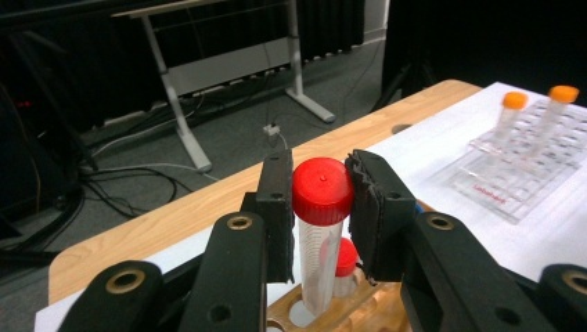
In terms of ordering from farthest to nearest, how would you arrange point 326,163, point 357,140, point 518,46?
point 518,46, point 357,140, point 326,163

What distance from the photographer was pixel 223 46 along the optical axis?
1853 mm

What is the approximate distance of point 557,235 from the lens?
1.046 feet

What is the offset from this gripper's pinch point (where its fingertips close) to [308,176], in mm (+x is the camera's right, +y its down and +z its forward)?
(-5, -5, -25)

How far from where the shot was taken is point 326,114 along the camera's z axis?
5.636 feet

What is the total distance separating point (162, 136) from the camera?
1744mm

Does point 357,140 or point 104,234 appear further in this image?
point 357,140

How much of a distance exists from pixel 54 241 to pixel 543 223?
1521 mm

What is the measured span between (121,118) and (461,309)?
7.294 ft

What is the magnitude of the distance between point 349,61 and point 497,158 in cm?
224.0

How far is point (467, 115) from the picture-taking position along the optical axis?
518 mm

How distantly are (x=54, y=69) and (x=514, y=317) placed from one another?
2142 millimetres

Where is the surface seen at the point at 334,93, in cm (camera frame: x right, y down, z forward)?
(26.8, -48.1, 197.6)

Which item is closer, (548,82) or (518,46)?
(548,82)

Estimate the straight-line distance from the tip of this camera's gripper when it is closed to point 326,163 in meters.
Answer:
0.025

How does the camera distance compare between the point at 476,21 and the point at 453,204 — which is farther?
the point at 476,21

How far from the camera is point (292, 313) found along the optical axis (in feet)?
0.628

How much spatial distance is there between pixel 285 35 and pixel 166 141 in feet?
3.493

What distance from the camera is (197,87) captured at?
1.648 m

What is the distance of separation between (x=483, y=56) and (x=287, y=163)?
139.1 centimetres

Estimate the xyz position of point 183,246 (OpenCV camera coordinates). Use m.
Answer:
(-0.127, 0.093, 0.347)

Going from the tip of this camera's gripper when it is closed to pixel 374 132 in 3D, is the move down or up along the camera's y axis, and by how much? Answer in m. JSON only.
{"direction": "up", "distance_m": 0.069}

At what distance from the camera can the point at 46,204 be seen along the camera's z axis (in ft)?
4.233

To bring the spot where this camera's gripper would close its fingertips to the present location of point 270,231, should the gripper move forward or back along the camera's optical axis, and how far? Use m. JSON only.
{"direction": "back", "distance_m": 0.038}

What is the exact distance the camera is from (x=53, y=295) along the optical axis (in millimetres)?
333

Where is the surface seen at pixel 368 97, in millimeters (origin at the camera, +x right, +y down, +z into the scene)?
(472, -433, 1883)

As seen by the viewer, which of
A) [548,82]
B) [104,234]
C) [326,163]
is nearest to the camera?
[326,163]
